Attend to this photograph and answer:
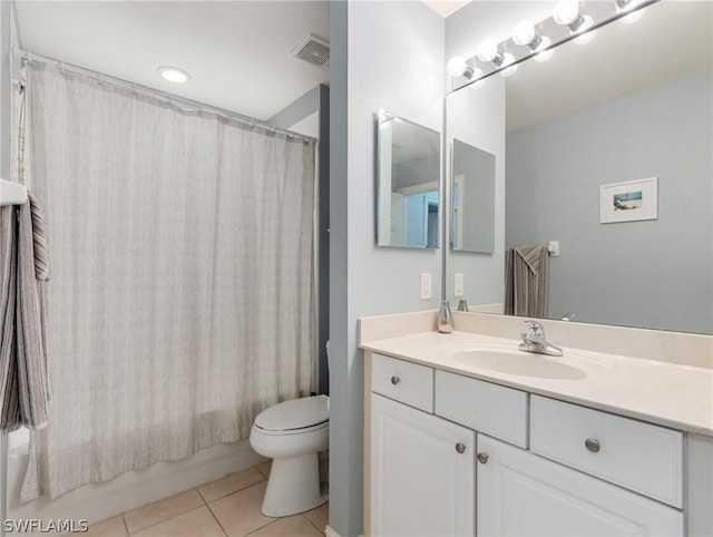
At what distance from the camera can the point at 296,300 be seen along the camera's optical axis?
2.30 m

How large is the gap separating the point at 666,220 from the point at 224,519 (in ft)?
7.28

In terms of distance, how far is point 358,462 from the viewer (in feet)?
4.59

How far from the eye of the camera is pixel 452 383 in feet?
3.49

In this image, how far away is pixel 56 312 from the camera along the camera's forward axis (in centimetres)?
151

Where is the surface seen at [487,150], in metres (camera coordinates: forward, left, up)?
(1.64, -0.63, 0.56)

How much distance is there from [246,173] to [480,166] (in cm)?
137

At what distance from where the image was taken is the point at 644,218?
1167mm

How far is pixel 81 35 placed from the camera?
1748 millimetres

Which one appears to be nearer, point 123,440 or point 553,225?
point 553,225

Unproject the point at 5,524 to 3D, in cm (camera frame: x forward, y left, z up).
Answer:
(137, 141, -102)

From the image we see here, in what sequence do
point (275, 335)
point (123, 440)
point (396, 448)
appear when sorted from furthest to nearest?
point (275, 335) > point (123, 440) > point (396, 448)

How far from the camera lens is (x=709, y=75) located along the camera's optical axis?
105 centimetres

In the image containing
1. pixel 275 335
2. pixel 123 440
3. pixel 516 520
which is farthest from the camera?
pixel 275 335

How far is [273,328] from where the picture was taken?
219 cm

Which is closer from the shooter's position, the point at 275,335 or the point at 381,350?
the point at 381,350

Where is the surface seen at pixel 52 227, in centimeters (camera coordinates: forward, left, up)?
(151, 135, 18)

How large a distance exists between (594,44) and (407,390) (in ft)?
4.84

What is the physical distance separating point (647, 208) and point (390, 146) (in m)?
0.97

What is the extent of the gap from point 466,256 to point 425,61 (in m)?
0.99

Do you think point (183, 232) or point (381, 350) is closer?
point (381, 350)

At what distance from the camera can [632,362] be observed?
1.12m

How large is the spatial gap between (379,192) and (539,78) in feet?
2.72
